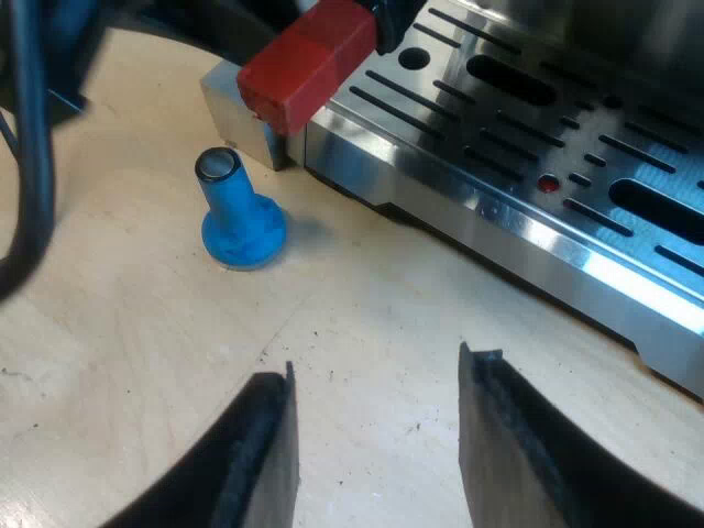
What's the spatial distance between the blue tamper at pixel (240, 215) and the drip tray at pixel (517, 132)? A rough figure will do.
Approx. 16 cm.
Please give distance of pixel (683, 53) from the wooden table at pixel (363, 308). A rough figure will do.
Approx. 22 cm.
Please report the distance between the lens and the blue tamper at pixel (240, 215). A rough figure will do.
Approx. 36 cm.
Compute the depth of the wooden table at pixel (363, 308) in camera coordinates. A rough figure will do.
Approx. 38 cm.
